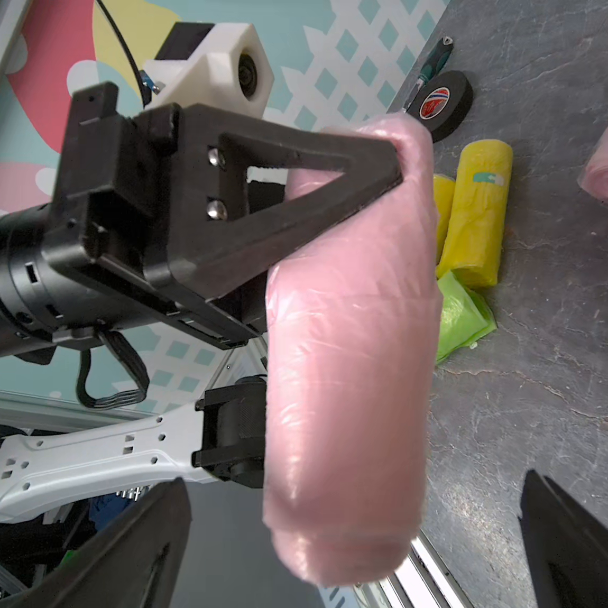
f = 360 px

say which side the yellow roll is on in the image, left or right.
right
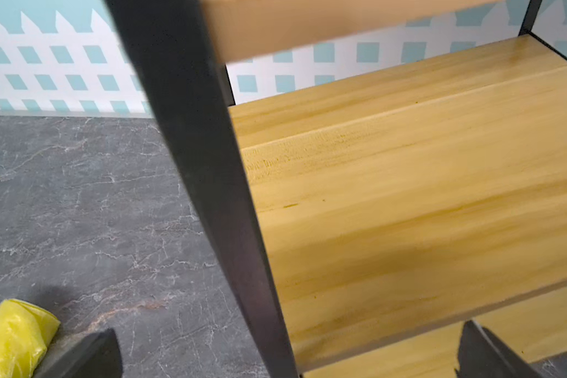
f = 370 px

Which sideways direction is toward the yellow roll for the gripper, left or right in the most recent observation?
left
